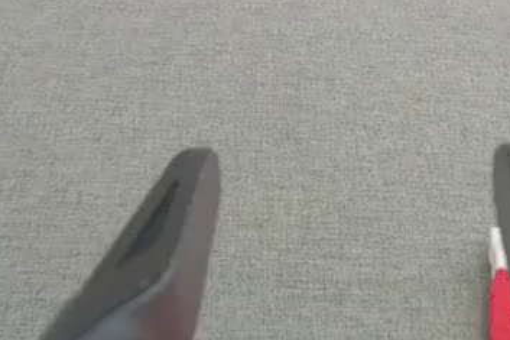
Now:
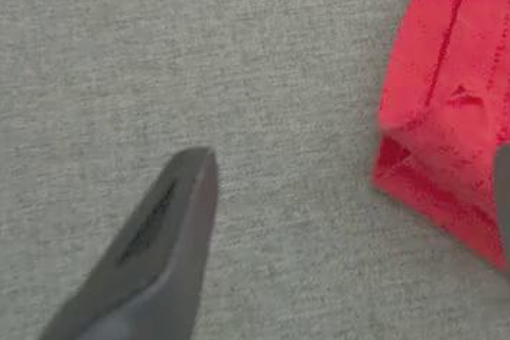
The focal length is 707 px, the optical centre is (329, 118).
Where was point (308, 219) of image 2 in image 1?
[421, 305]
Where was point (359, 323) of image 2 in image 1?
out of view
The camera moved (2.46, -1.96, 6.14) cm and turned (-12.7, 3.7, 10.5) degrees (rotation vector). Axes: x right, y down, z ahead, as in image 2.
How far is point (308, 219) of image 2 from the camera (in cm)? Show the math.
Same point in image 1: (421, 305)
Lens distortion: small
Corrected for the turn = (421, 305) rotated by (12.7, -3.7, -10.5) degrees = (390, 129)
Disparity in y = 129 − 219 = -90 px
Pixels from centre = 129 − 118 = 11 px
Depth = (focal length × move down − pixels from centre × move ahead) ÷ disparity = (707 × (-1.96) − 11 × 6.14) ÷ (-90) = (-1385.72 − 67.54) ÷ (-90) = -1453.26 ÷ (-90) = 16.1 cm
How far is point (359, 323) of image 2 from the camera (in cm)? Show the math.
Same point in image 1: out of view, so can't triangulate
Depth by eye ≈ 15.2 cm
